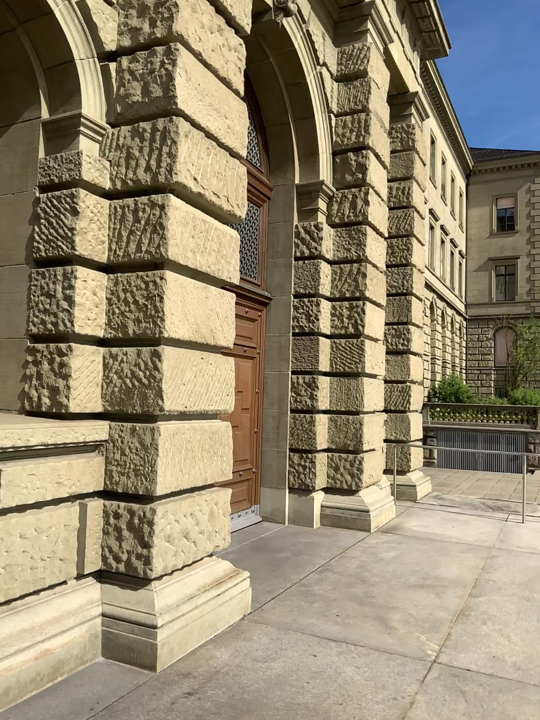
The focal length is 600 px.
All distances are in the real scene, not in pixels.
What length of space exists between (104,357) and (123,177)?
125 cm

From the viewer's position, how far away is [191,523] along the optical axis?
13.8ft

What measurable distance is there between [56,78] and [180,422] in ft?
8.21

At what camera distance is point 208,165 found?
4.28 m

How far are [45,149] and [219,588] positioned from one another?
3289mm

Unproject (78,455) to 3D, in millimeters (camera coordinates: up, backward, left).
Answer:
(-653, -3766, 1201)

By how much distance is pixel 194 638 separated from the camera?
3893 millimetres

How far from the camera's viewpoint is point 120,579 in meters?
3.89

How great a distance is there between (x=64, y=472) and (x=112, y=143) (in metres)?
2.24

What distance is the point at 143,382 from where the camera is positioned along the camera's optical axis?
3941 millimetres

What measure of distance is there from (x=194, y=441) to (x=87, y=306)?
1.17 metres

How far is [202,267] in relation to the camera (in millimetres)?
4262

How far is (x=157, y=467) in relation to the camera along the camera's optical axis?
12.5ft

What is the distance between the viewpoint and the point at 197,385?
4172 mm

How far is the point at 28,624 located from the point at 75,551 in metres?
0.55

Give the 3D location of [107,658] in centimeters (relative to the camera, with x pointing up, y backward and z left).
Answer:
(-192, -374, 101)

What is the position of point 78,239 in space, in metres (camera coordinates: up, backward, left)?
(0.76, -4.01, 1.28)

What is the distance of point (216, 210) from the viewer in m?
4.37
